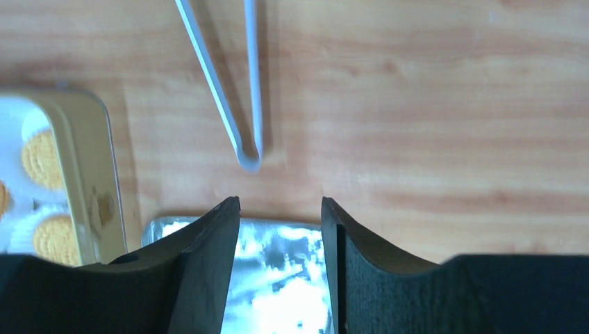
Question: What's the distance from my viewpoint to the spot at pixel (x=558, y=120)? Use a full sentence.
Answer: The range from the camera to the spot at pixel (x=558, y=120) is 25.1 cm.

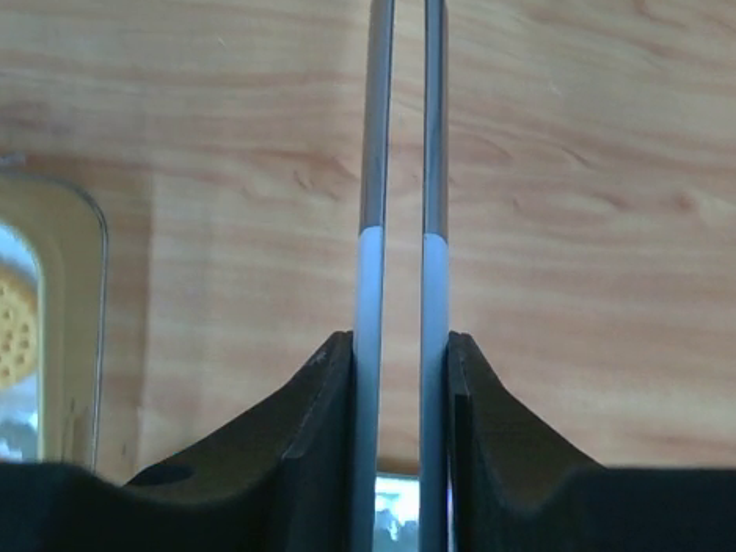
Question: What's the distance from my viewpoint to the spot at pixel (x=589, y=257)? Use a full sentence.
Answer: The range from the camera to the spot at pixel (x=589, y=257) is 27.6 cm.

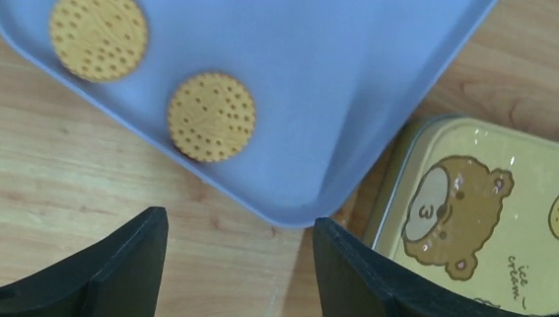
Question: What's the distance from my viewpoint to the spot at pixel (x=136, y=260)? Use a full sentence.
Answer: The range from the camera to the spot at pixel (x=136, y=260) is 10.4 cm.

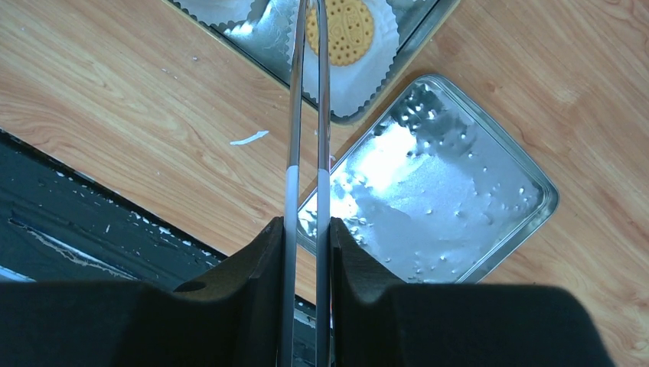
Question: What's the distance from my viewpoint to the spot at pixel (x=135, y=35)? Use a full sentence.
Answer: The range from the camera to the spot at pixel (x=135, y=35) is 24.3 cm.

